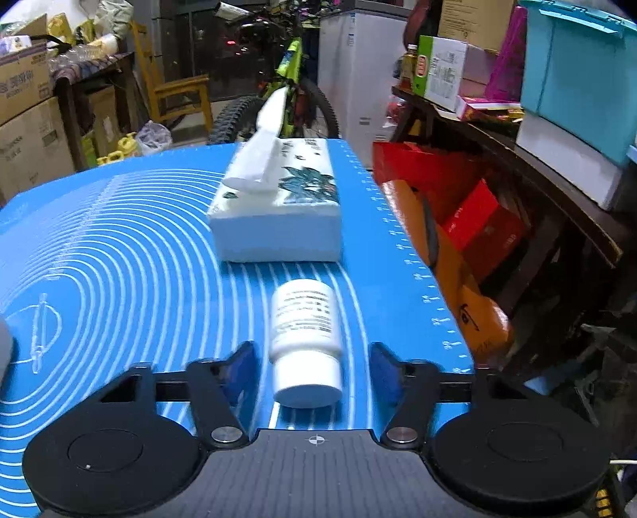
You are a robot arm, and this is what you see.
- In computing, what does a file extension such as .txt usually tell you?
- It usually tells you what type of file it is.
- If you measured straight from the white pill bottle at (304, 339) to the tissue box at (278, 207) with a ruler, what would you get in mm? Tell me briefly.
- roughly 93 millimetres
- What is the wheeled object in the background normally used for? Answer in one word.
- Riding
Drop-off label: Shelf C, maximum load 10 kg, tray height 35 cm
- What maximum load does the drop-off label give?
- 10 kg
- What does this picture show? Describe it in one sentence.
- A black gripper with blue fingertips faces a white bottle and a tissue box on a blue mat with white markings, in a cluttered room.
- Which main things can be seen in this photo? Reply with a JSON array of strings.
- ["white bottle", "tissue box", "blue mat", "bicycle", "wooden chair", "cardboard boxes", "teal storage bin", "black gripper"]
